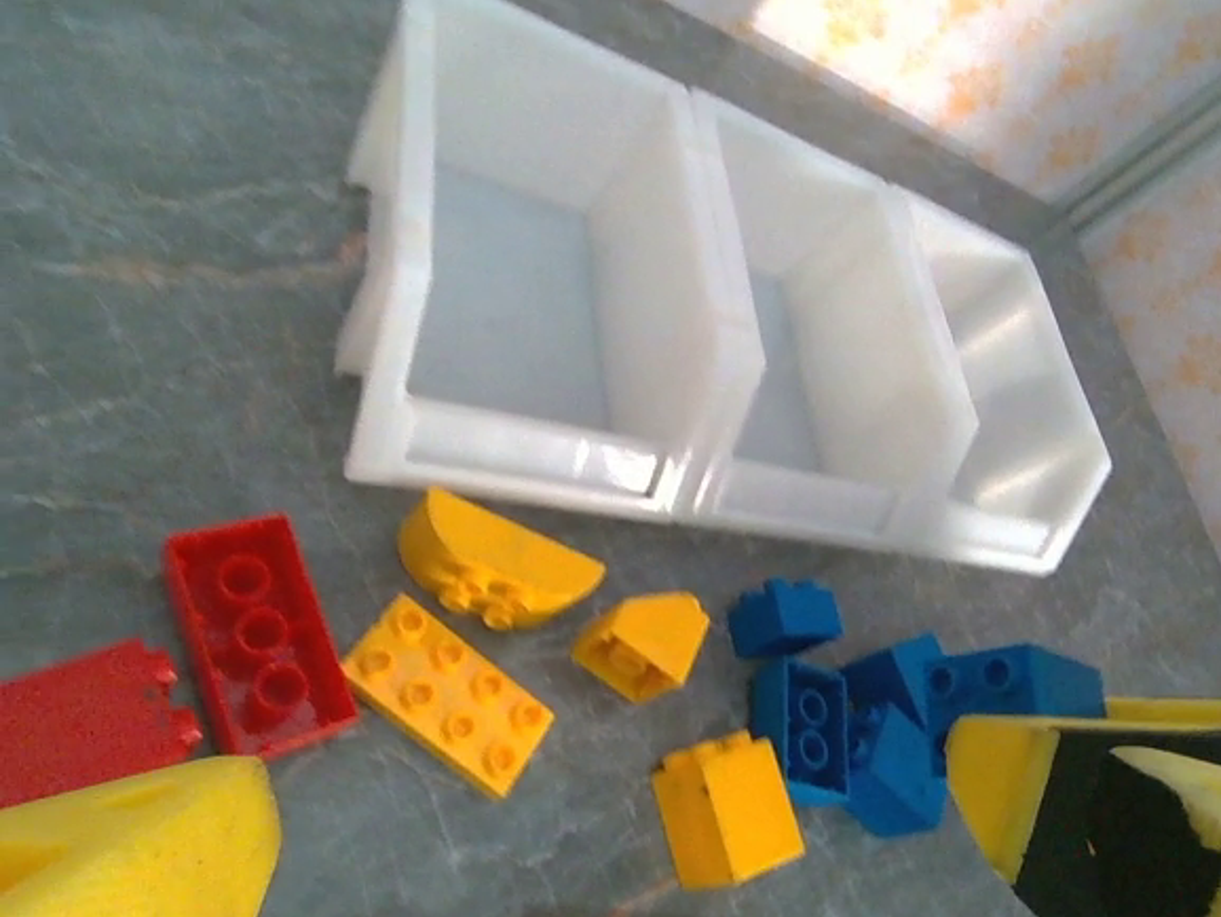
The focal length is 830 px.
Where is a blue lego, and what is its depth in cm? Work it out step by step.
Position in the image: (799, 708)
Edge pixels: (799, 662), (799, 803)
Size in the image = 803 - 662 = 141 px
Real size ≈ 5.2 cm
Distance = focal length * real size / size in the image = 830 * 5.2 / 141 = 30.6 cm
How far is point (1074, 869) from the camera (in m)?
0.16
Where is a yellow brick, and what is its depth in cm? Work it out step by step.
Position in the image: (410, 666)
Edge pixels: (368, 633), (526, 760)
Size in the image = sqrt((526 - 368)^2 + (760 - 633)^2) = 203 px
Real size ≈ 6.3 cm
Distance = focal length * real size / size in the image = 830 * 6.3 / 203 = 25.8 cm
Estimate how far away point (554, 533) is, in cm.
31.4
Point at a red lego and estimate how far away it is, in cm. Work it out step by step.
Position in the image: (250, 618)
Edge pixels: (216, 527), (295, 748)
Size in the image = sqrt((295 - 216)^2 + (748 - 527)^2) = 235 px
Real size ≈ 6.4 cm
Distance = focal length * real size / size in the image = 830 * 6.4 / 235 = 22.6 cm
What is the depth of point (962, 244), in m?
0.45
